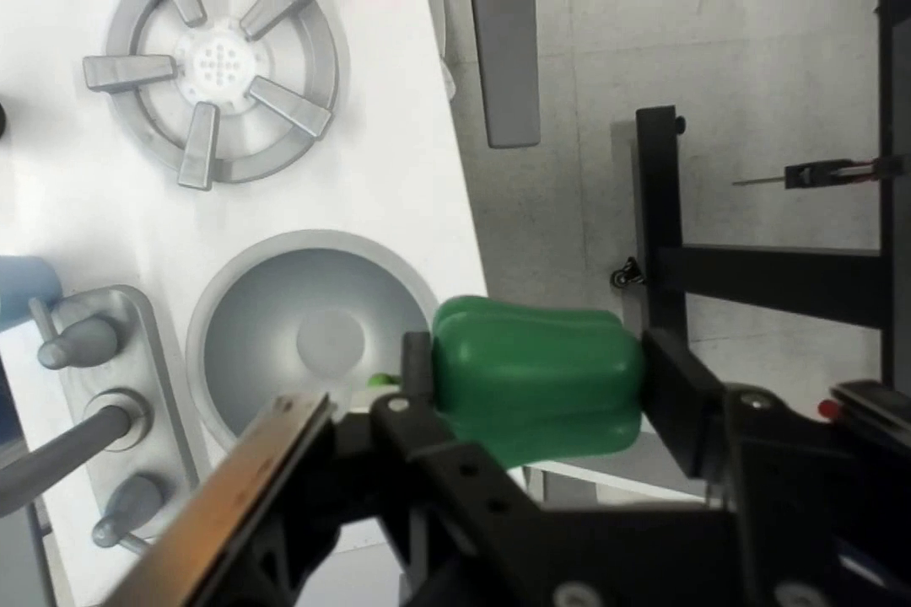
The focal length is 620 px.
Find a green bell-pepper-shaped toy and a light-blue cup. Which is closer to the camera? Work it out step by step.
Green bell-pepper-shaped toy: pixel (539, 380), depth ≈ 14.2 cm
Light-blue cup: pixel (28, 291), depth ≈ 33.6 cm
Comparison: 14.2 < 33.6
Closer to the camera: green bell-pepper-shaped toy
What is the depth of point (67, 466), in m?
0.297
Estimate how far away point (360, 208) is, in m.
0.376
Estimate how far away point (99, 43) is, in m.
0.359
